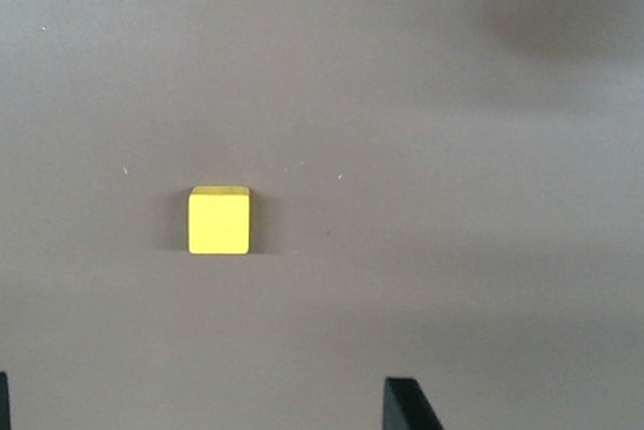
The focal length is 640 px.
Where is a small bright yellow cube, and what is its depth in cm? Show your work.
Position in the image: (219, 208)
Opposite edges: (219, 186), (219, 252)
Apparent size = 252 - 186 = 66 px
True size ≈ 5.5 cm
Depth = focal length * true size / apparent size = 640 * 5.5 / 66 = 53.3 cm
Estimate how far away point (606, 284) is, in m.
0.579
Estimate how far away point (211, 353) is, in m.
0.596
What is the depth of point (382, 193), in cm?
57.3
